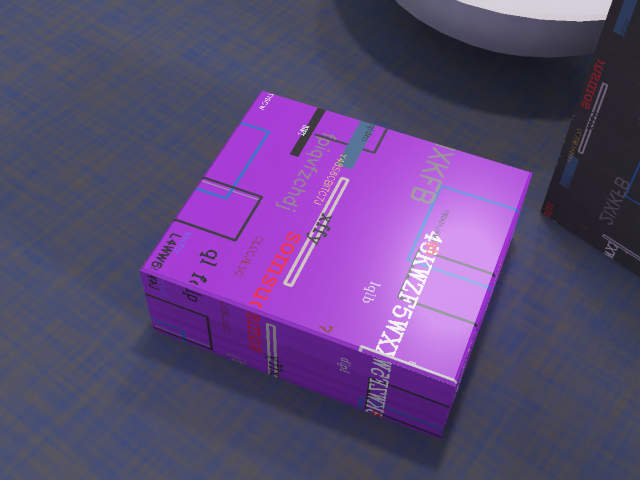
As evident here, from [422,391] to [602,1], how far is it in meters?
0.199

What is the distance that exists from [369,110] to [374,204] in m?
0.075

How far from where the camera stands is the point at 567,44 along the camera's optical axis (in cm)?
28.5

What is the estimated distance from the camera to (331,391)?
0.233 m

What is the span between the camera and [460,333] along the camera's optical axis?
214 mm

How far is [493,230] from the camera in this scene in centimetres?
23.5

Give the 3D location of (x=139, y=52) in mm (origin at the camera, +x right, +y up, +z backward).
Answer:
(-66, 69, -322)

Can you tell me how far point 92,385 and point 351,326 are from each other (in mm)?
75

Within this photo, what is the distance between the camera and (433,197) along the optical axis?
0.242 meters

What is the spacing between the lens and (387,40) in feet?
1.080

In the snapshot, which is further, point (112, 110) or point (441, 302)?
point (112, 110)

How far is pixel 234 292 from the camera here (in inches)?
8.68

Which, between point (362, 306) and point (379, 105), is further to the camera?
point (379, 105)

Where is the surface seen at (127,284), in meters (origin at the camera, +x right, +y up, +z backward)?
(-0.057, -0.013, -0.258)

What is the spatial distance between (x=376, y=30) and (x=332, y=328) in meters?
0.157

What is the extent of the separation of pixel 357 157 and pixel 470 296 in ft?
0.180

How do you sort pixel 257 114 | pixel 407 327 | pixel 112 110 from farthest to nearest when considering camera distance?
pixel 112 110 → pixel 257 114 → pixel 407 327

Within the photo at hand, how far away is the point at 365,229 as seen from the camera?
0.768 ft

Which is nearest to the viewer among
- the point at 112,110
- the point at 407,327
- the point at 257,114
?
the point at 407,327

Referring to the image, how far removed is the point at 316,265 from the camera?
0.226m

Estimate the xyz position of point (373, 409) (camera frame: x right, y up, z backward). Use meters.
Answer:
(0.014, -0.045, -0.231)

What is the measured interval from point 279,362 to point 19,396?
0.231ft
